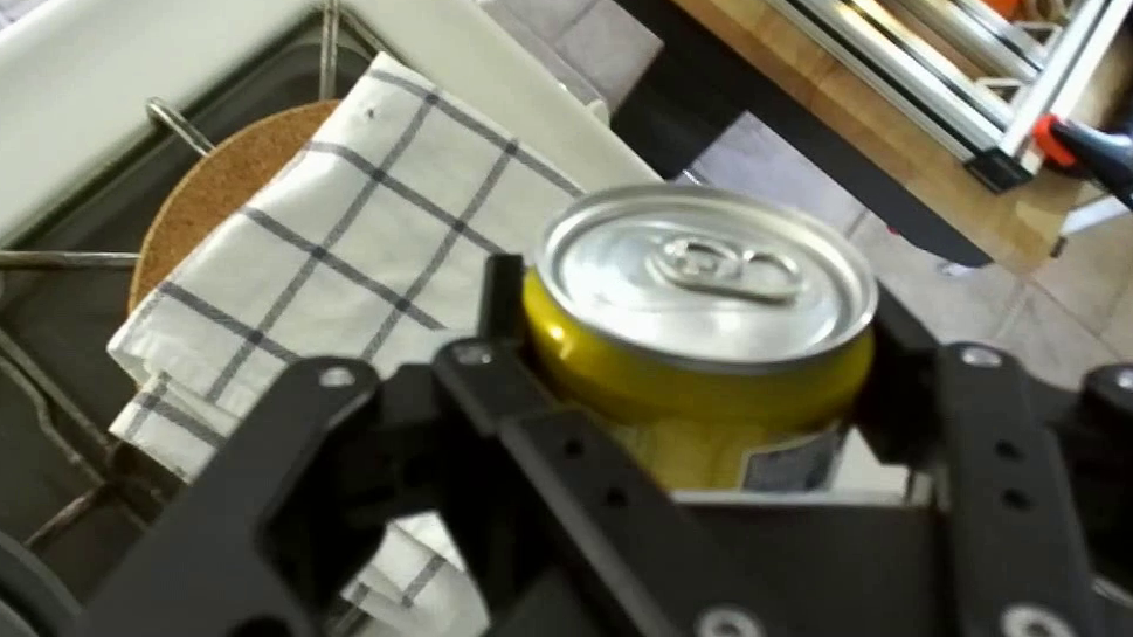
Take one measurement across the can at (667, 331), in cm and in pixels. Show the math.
Real size ~ 5.4 cm
Opposite edges: (524, 293), (862, 384)
Apparent size = sqrt((862 - 524)**2 + (384 - 293)**2) = 350 px
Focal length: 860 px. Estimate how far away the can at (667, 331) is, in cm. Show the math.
Depth = focal length * real size / apparent size = 860 * 5.4 / 350 = 13.3 cm
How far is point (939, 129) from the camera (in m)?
0.694
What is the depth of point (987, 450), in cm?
9.5
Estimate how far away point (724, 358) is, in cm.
12.4
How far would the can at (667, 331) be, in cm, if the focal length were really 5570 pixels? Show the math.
Depth = focal length * real size / apparent size = 5570 * 5.4 / 350 = 85.9 cm
